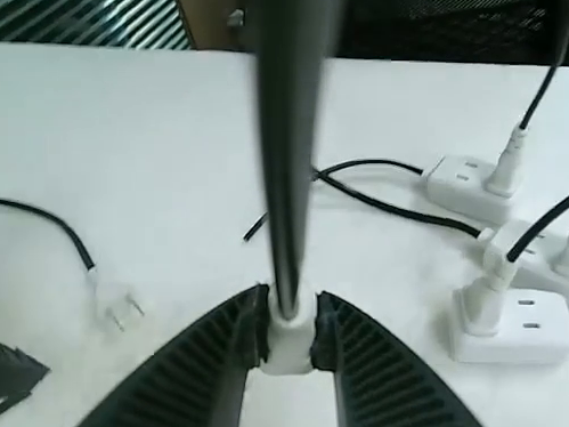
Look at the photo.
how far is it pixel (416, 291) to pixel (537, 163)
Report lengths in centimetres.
12.6cm
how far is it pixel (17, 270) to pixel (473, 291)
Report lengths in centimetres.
26.7cm
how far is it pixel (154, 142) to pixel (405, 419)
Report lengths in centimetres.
35.1cm
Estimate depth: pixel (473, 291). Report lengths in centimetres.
21.1cm
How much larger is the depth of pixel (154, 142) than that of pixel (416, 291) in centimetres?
14.0cm
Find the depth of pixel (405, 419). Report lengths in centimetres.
8.5cm
